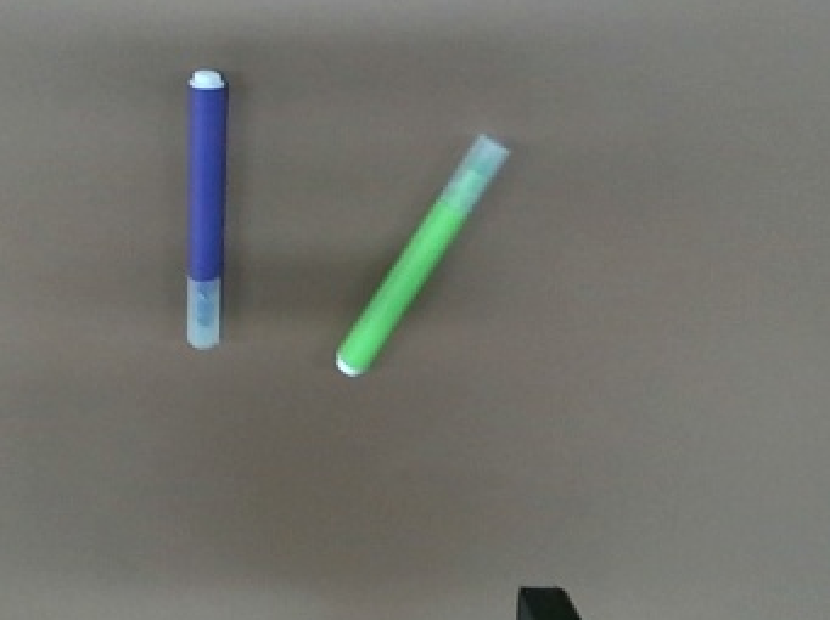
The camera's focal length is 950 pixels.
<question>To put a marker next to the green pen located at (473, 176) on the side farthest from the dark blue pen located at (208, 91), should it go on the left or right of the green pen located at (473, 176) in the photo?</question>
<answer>right</answer>
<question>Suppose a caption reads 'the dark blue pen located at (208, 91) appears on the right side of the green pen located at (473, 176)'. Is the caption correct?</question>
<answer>no</answer>
